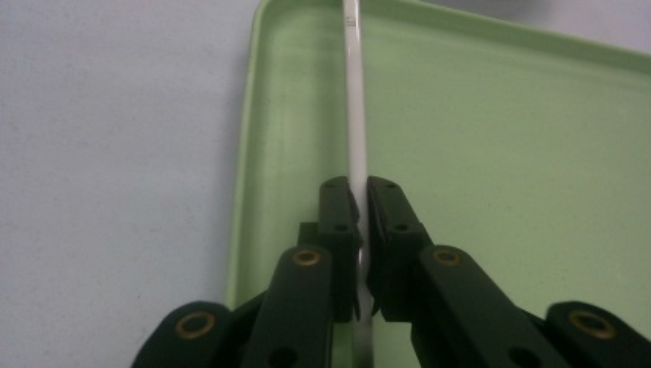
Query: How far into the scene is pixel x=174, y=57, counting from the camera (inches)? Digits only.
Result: 5.0
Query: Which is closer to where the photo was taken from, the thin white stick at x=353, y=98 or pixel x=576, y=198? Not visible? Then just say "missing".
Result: thin white stick at x=353, y=98
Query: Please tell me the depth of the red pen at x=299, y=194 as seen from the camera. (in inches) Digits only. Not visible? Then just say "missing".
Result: missing
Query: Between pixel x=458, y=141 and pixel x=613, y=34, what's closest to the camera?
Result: pixel x=458, y=141
